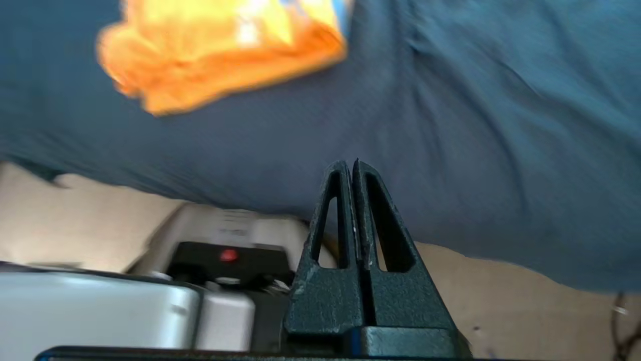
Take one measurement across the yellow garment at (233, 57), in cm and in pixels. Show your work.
True size ≈ 29.3 cm
Opposite edges: (98, 57), (344, 57)
Size in pixels = 344 - 98 = 246 px
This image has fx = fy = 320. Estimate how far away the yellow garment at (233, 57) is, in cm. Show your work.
Depth = focal length · true size / size in pixels = 320 · 29.3 / 246 = 38.1 cm
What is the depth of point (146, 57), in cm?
37.3
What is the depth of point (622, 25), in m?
0.311
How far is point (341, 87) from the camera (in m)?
0.353
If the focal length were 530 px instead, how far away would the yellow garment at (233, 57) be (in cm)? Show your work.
Depth = focal length · true size / size in pixels = 530 · 29.3 / 246 = 63.1 cm
